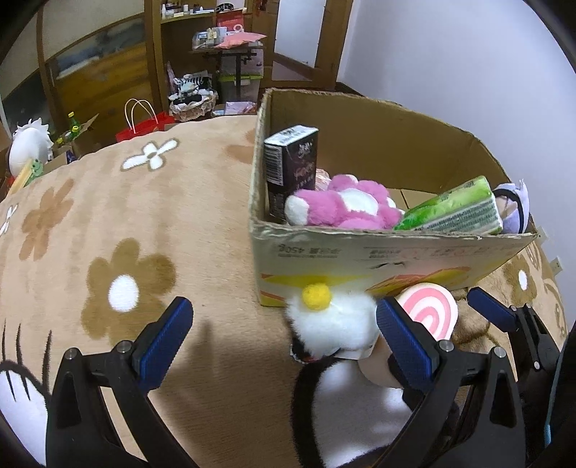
The point at (148, 170) — depth? A rough figure will do.
Answer:
10 inches
Could you tell me how far apart the flowered tan blanket located at (119, 230) and the white plush located at (333, 322) really are? A rough figure will do.
Answer:
9 inches
How far are the point at (169, 248) and the cardboard box located at (360, 252) from each other? A rough figure will do.
Answer:
7 inches
Identify whichever of the cardboard box located at (360, 252) and the point at (169, 248) lies farther from the camera.
Answer:
the point at (169, 248)
Let me know how far beyond the point at (265, 253) the point at (217, 169) sits along the viewing direction. A rough figure will do.
Answer:
6 inches
Which lies at the greater depth: the white plush located at (333, 322) or the point at (388, 232)?
Answer:
the white plush located at (333, 322)
